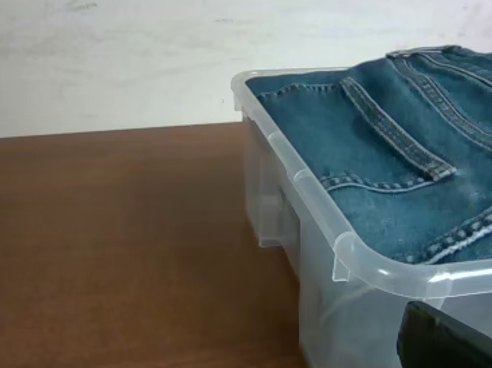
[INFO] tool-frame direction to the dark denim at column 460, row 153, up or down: Down.
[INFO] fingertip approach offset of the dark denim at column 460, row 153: 17.7 cm.
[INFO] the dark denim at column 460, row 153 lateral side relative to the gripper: Right.
